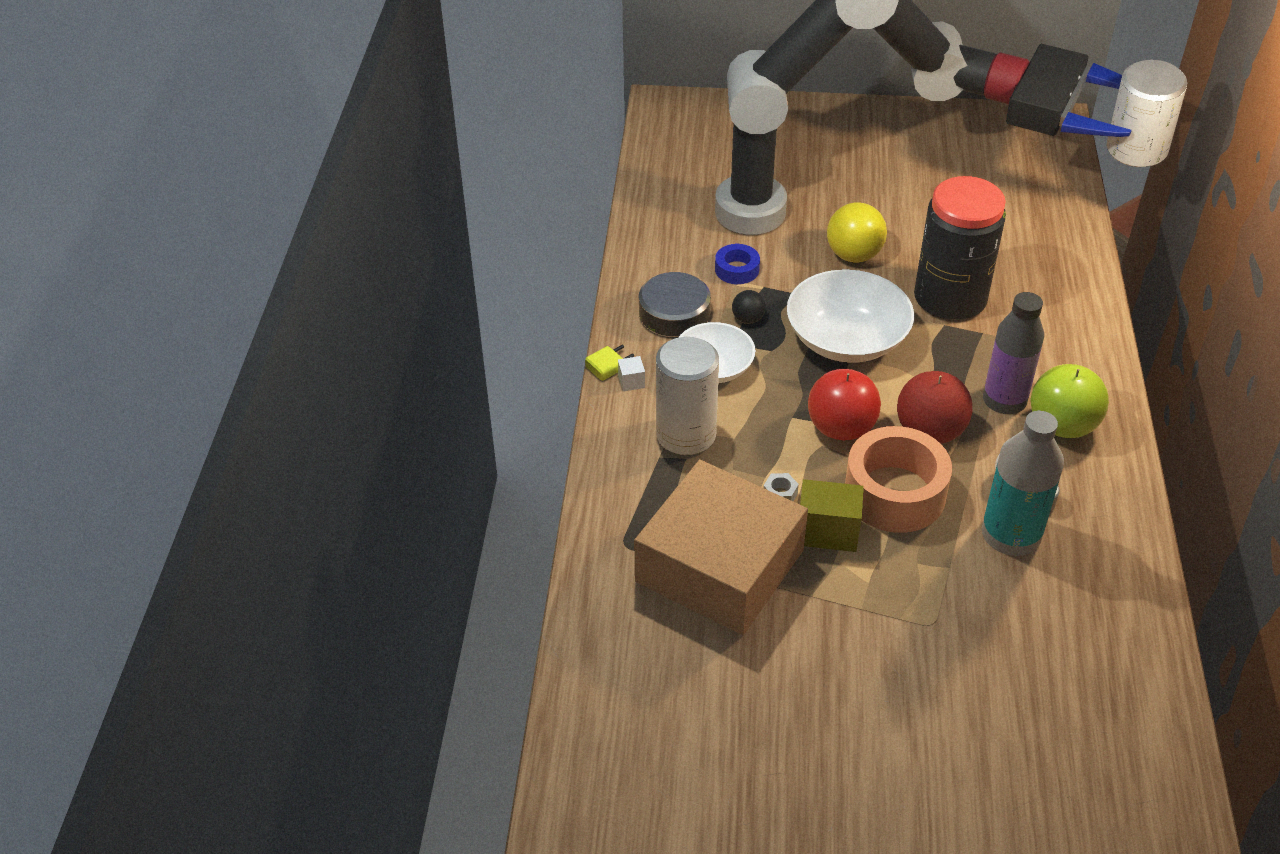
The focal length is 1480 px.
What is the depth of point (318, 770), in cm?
166.3
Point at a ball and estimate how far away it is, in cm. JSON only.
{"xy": [748, 306], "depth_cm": 172.7}
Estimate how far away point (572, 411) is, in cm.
289.2
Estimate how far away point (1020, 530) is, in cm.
148.3
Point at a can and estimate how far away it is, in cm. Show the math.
Location: (1147, 112)
Edge pixels: (1133, 166), (1159, 60)
Size in the image = sqrt((1159 - 1133)^2 + (166 - 60)^2) = 109 px
True size ≈ 12.6 cm
Depth = focal length * true size / size in the image = 1480 * 12.6 / 109 = 171.1 cm
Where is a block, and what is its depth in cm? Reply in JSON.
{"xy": [631, 373], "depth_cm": 166.4}
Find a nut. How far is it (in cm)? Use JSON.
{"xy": [782, 483], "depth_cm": 157.2}
